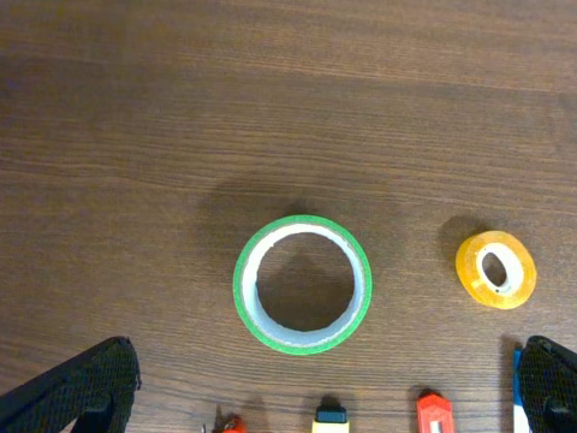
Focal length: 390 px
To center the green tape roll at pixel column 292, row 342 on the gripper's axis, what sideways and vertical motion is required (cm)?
To line the gripper up with the green tape roll at pixel column 292, row 342 in its own frame, it should move 2.5 cm to the left and 10.9 cm down.
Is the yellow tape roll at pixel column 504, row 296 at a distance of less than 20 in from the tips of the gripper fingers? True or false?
true
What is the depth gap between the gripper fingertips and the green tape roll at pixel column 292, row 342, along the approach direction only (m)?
Around 0.119 m forward.
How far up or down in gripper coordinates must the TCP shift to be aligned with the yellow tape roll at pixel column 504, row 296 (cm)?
The up/down move of the end effector in its own frame that lines it up with the yellow tape roll at pixel column 504, row 296 is 10.6 cm down.
